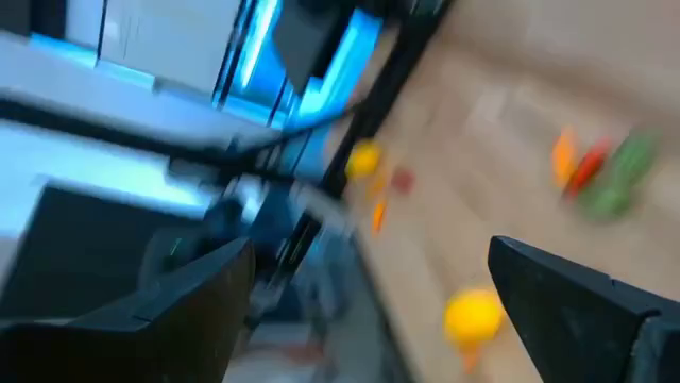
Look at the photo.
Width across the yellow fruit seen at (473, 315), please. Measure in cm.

The real width of the yellow fruit seen at (473, 315) is roughly 5.8 cm.

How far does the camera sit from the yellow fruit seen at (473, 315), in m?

In camera coordinates, the yellow fruit seen at (473, 315) has a depth of 0.355 m.

